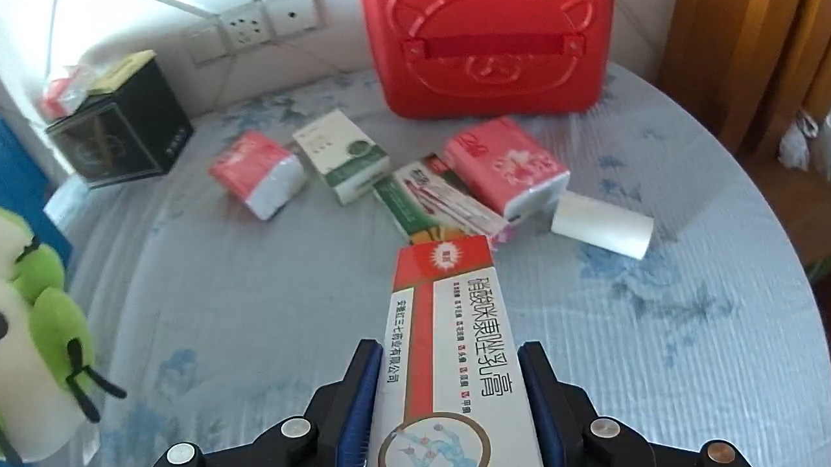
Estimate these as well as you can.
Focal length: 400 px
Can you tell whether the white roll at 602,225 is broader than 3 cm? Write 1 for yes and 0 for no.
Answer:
1
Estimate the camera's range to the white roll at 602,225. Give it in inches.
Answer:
approximately 14.4 in
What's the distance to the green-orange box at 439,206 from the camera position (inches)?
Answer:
approximately 15.7 in
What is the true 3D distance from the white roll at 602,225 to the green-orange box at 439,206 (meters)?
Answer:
approximately 0.162 m
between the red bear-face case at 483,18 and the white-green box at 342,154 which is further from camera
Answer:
the white-green box
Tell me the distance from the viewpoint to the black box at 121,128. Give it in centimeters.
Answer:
approximately 44.4 cm
